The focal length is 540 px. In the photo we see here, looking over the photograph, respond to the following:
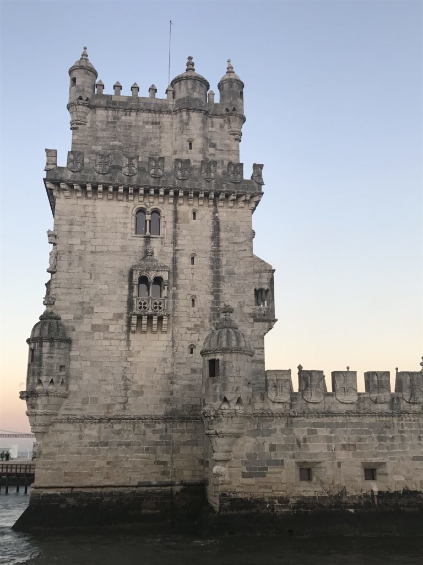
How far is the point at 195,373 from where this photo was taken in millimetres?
25766

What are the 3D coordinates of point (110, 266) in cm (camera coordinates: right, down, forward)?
(-488, -76, 2634)

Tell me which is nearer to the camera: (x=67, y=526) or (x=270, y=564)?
(x=270, y=564)

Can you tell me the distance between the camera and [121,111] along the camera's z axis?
29.2 meters

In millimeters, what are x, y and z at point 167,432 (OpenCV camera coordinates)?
(-2022, 6907, 25062)

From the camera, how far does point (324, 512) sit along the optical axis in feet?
70.5

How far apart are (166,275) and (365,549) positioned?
14330mm

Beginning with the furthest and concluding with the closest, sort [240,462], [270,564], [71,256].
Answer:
[71,256] > [240,462] > [270,564]

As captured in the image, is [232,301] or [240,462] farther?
[232,301]

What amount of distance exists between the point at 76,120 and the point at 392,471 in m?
22.7

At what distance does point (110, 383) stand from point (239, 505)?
803cm

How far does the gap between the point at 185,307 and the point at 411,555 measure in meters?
13.9

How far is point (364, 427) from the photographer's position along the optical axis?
22578 millimetres

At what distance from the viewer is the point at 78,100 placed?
2858 centimetres

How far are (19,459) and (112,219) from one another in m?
51.0

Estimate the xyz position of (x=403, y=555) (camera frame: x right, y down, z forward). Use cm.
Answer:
(665, 943, 1875)

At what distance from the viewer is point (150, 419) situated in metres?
25.0

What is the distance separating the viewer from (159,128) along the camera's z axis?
96.5ft

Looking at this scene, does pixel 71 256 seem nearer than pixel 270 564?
No

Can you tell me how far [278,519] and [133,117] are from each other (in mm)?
20953

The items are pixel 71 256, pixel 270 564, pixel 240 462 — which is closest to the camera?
pixel 270 564

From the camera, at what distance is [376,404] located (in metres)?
22.9

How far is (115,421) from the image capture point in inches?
971
